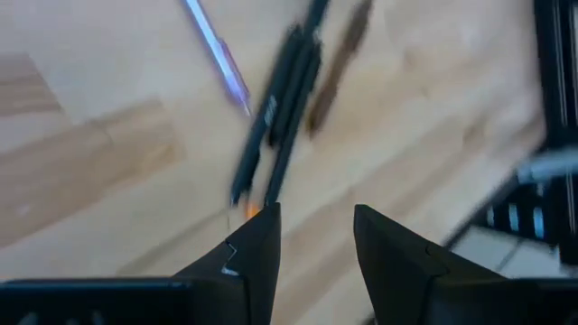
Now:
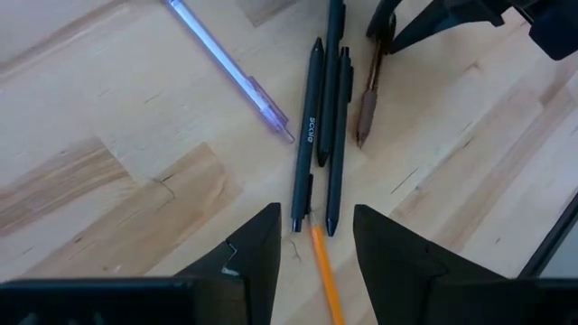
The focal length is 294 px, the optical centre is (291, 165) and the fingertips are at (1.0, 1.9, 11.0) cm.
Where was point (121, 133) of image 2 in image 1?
[59, 61]
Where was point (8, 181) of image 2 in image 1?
out of view
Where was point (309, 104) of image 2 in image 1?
[275, 84]
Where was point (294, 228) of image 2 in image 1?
[232, 203]
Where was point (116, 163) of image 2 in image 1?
[48, 93]
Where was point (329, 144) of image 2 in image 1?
[283, 128]
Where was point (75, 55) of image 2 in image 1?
out of view
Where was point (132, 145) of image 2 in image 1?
[70, 78]
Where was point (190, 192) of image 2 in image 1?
[130, 144]
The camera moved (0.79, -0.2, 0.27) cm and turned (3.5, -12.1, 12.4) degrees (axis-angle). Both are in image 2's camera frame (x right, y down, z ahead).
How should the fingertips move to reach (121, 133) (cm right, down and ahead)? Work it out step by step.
Match in image 1: (59, 61)
Lens distortion: small
With the camera's turn undone = (59, 61) rotated by (-3.5, 12.1, -12.4) degrees = (136, 131)
Disparity in x = 136 - 121 = 15 px
Pixels from centre = 136 - 291 = -155 px
Depth = (focal length · move right - pixels from centre · move ahead) / disparity = (294 · 0.79 - (-155) · 0.27) / 15 = (232.26 - (-41.85)) / 15 = 274.11 / 15 = 18.3 cm
Right of the camera = (x - centre x) · depth / focal length = (121 - 291) · 18.3 / 294 = -10.6 cm
Down from the camera = (y - centre y) · depth / focal length = (133 - 165) · 18.3 / 294 = -2.0 cm
From the fingertips = (right, down, depth) - fingertips = (-10.6, -2.0, 18.3) - (1.0, 1.9, 11.0) = (-11.6, -3.9, 7.3) cm
Between the fingers? no
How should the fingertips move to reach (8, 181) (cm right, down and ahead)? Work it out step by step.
Match in image 1: out of view, so can't triangulate
Depth by eye ≈ 16.3 cm
Right of the camera ≈ -15.9 cm
Down from the camera ≈ 0.9 cm
From the fingertips = (right, down, depth) - fingertips = (-15.9, 0.9, 16.3) - (1.0, 1.9, 11.0) = (-16.9, -1.0, 5.3) cm
Between the fingers? no
